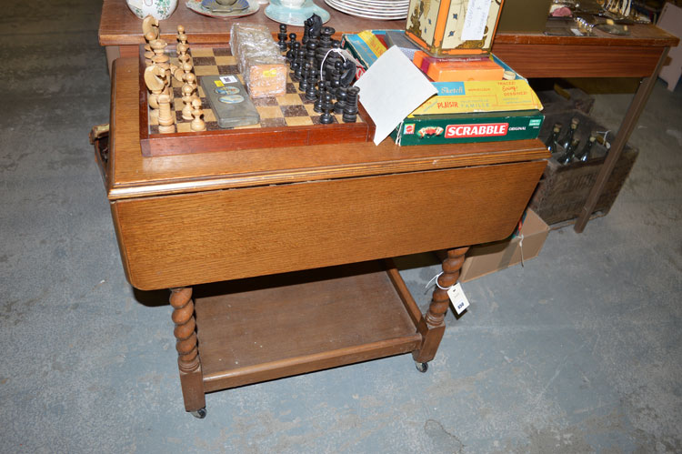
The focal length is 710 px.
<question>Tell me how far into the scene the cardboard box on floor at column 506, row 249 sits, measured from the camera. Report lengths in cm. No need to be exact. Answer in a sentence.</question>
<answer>The camera sees the cardboard box on floor at column 506, row 249 at a depth of 190 centimetres.</answer>
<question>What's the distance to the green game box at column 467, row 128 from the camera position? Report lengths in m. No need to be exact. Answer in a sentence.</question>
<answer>The z-distance from the camera to the green game box at column 467, row 128 is 1.27 metres.</answer>
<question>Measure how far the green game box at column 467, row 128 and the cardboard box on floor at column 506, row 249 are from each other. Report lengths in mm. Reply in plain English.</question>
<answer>Straight-line distance, the green game box at column 467, row 128 to the cardboard box on floor at column 506, row 249: 707 millimetres.</answer>
